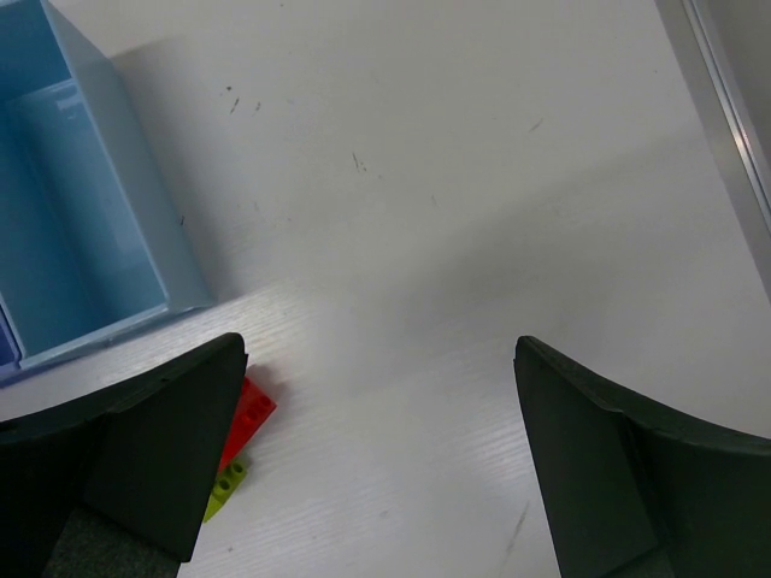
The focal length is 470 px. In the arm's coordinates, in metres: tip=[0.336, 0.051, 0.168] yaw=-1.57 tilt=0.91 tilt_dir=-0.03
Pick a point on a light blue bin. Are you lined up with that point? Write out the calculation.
Light blue bin: at (98, 264)
Going straight down, the gripper lands at: (378, 324)
Error right in the picture ~ -0.172 m
Error up in the picture ~ 0.036 m
Picture right, in the arm's axes = (cos(yaw), sin(yaw)) = (cos(-1.57), sin(-1.57)) = (0.001, -1.000)
Picture up, in the arm's axes = (-sin(yaw), cos(yaw)) = (1.000, 0.001)
Move = error right * picture right + error up * picture up = -0.172 * (0.001, -1.000) + 0.036 * (1.000, 0.001) = (0.036, 0.172) m
Target = tip + move = (0.336, 0.051) + (0.036, 0.172) = (0.372, 0.223) m
Length of the move = sqrt(0.036**2 + 0.172**2) = 0.176 m
Lined up (within 0.02 m)? 0.176 >= 0.02, so no
